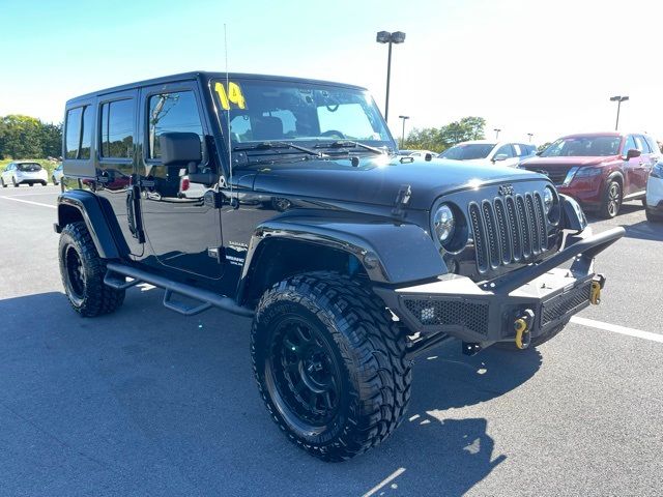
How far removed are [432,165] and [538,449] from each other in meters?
1.68

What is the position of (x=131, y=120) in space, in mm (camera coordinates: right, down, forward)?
(-1557, -994, 4152)

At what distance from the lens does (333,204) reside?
284 cm

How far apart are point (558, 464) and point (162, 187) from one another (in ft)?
9.84

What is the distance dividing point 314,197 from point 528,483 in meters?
1.75

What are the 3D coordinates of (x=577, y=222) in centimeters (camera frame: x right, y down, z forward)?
(154, -17, 335)

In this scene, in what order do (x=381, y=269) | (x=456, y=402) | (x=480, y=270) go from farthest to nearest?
(x=456, y=402) → (x=480, y=270) → (x=381, y=269)

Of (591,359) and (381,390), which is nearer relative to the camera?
(381,390)

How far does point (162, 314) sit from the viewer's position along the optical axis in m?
5.10

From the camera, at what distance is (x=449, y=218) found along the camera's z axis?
2.68 meters

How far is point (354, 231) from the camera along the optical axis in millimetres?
2432

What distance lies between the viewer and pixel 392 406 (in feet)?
8.10

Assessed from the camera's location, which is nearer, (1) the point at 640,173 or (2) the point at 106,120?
(2) the point at 106,120

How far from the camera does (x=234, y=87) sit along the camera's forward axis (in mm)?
3482

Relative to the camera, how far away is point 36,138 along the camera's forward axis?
221 feet

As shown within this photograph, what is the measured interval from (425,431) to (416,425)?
0.08 meters

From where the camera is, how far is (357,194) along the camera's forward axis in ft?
9.12

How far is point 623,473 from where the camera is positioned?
2506mm

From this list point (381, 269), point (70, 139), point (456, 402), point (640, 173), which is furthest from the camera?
point (640, 173)

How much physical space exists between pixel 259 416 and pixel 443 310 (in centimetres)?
143

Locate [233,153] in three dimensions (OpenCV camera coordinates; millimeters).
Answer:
(-607, -588, 3314)

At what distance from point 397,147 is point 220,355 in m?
2.12
